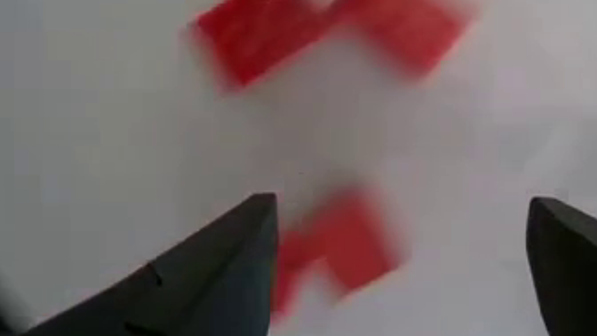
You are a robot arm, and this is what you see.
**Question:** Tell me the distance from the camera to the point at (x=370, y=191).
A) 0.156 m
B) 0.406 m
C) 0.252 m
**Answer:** C) 0.252 m

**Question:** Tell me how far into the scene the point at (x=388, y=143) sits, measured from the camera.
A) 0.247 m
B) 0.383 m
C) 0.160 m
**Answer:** A) 0.247 m

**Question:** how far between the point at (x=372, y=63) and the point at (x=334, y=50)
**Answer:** 0.017 m.

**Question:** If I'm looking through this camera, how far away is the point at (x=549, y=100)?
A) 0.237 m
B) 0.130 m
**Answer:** A) 0.237 m

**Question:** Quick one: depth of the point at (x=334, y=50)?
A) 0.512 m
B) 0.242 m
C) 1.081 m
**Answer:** B) 0.242 m

